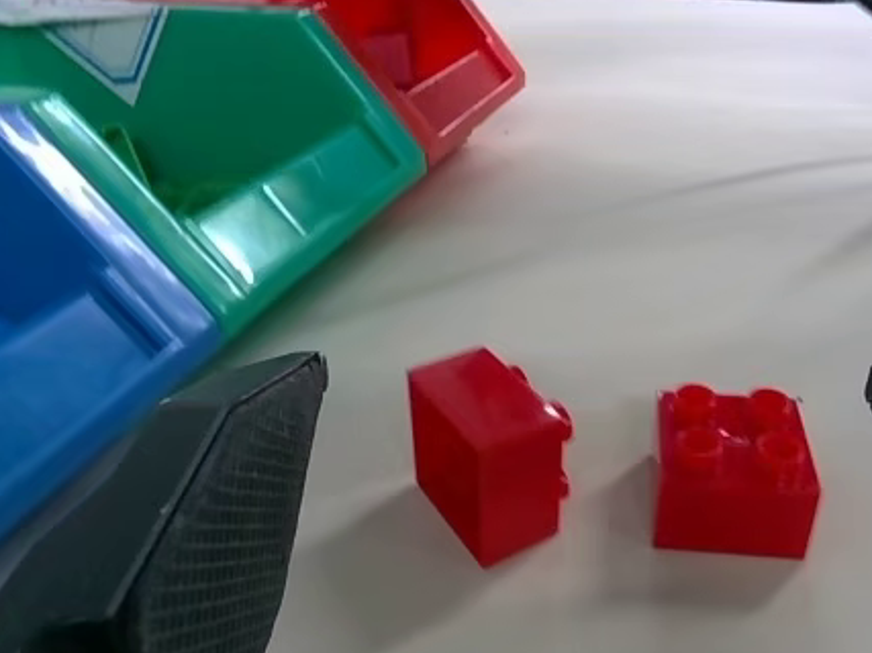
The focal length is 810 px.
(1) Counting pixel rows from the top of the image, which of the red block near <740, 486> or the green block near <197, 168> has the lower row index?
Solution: the green block
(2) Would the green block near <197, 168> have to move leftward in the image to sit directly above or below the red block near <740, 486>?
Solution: no
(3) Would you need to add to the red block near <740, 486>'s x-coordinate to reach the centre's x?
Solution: no
